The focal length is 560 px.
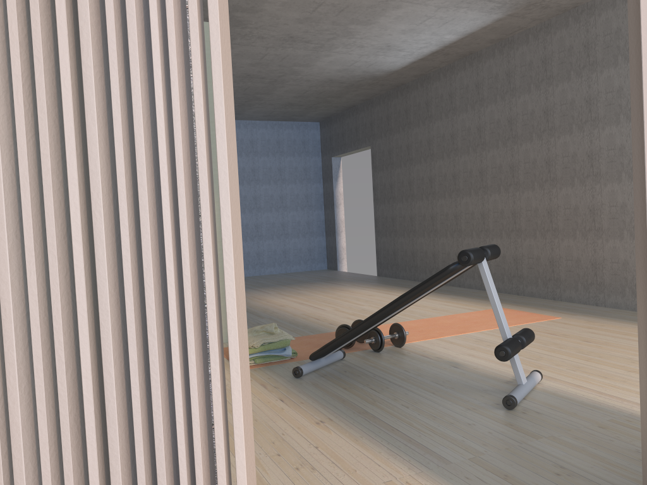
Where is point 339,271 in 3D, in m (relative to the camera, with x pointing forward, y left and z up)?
(10.05, -0.29, -0.52)

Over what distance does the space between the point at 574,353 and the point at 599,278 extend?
1889 millimetres

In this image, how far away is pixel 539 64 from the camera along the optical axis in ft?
18.4

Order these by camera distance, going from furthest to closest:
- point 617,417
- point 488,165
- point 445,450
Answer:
point 488,165 > point 617,417 > point 445,450

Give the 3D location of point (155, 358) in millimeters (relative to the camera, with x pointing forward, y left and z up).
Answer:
(799, 240, -165)

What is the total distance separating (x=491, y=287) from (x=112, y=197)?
2.37 metres

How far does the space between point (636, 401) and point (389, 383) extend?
121 cm

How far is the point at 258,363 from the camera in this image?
12.0ft

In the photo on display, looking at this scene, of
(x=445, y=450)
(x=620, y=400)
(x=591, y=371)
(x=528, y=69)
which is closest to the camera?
(x=445, y=450)

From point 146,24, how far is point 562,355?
3.37 meters

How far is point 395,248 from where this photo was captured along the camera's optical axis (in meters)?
8.31

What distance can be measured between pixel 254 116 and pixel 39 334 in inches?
362

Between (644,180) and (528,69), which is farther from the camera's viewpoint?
(528,69)

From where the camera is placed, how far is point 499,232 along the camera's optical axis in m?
6.29

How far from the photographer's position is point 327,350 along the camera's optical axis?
10.7ft

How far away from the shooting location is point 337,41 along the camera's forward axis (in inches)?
229

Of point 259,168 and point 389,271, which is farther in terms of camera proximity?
point 259,168

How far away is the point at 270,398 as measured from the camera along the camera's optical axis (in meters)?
2.97

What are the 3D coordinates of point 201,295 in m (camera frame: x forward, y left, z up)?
(0.86, 0.19, -0.08)

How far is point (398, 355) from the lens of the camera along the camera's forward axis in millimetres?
3746

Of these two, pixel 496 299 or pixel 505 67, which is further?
pixel 505 67

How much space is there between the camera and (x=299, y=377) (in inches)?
130

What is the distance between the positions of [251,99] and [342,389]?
609 centimetres
